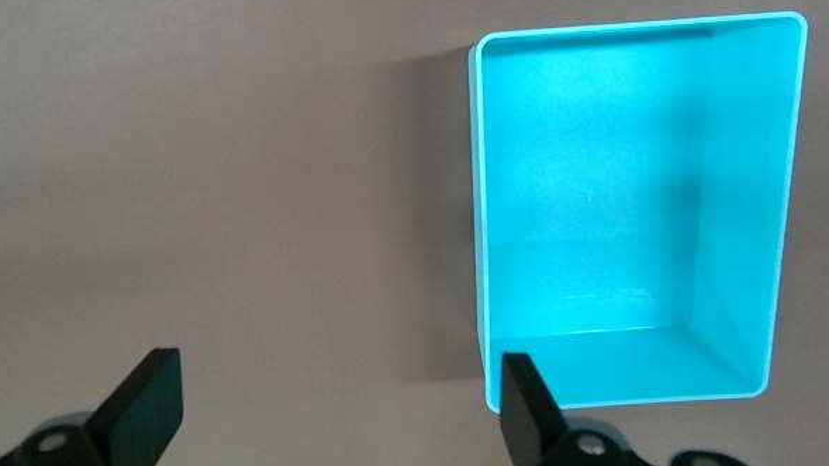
I need to line up with the turquoise bin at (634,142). How far sideways in meters?
0.253 m to the right
Along the approach vector, what's the offset from the TCP to the turquoise bin in meters?
About 0.356 m
